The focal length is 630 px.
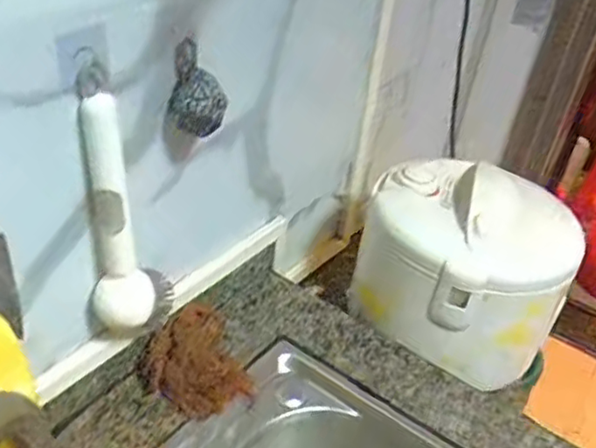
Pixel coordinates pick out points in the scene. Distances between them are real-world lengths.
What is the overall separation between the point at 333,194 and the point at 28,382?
27.98 inches

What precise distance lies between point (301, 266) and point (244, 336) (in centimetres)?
28.5

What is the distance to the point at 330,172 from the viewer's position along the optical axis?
1075mm

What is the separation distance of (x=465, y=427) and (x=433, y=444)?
0.042 meters

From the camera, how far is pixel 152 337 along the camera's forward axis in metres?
0.708

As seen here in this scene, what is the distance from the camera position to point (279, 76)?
100.8 cm

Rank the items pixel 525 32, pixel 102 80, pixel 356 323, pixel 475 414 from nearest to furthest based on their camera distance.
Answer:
pixel 102 80 < pixel 475 414 < pixel 356 323 < pixel 525 32

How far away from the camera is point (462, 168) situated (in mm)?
894

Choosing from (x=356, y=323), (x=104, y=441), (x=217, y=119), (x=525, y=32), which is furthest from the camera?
(x=525, y=32)

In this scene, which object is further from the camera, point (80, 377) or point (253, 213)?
point (253, 213)

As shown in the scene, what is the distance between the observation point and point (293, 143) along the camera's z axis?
1.104m

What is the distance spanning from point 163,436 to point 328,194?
1.712 feet

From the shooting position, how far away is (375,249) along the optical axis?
90.7cm

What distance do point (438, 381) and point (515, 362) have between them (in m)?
0.279

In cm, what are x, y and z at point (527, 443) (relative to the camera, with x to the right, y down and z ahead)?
(25.3, 24.1, 69.9)

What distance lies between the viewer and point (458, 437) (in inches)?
27.36

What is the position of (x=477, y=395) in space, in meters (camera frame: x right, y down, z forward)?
(0.214, 0.203, 0.754)

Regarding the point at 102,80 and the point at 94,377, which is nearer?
the point at 102,80

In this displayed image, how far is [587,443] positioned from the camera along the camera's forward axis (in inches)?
99.16

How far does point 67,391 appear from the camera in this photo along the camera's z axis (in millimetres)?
643

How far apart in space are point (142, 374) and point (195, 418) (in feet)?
0.247

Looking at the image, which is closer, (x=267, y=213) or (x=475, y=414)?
(x=475, y=414)

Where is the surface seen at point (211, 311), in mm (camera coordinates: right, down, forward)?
(-104, 106, 764)
